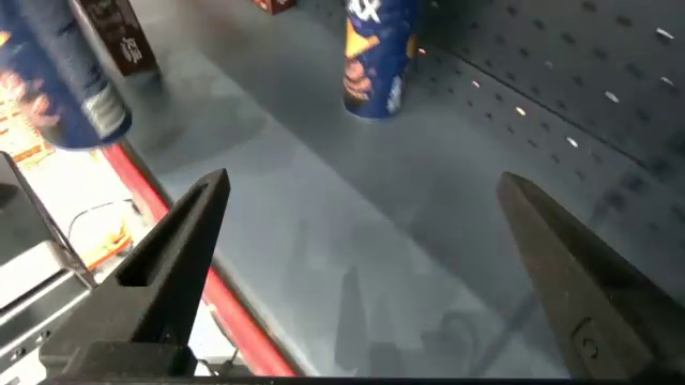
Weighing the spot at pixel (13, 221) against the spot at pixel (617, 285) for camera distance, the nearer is the spot at pixel (617, 285).
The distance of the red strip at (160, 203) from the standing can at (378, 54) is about 9.5 in.
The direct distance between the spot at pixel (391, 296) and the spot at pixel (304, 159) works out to 6.2 in.
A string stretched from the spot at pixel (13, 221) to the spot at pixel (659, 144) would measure 26.0 in.
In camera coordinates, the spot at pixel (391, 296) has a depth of 11.0 in.
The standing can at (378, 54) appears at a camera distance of 11.8 in.
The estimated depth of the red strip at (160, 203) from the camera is 12.7 in.
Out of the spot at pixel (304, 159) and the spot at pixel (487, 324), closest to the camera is the spot at pixel (487, 324).
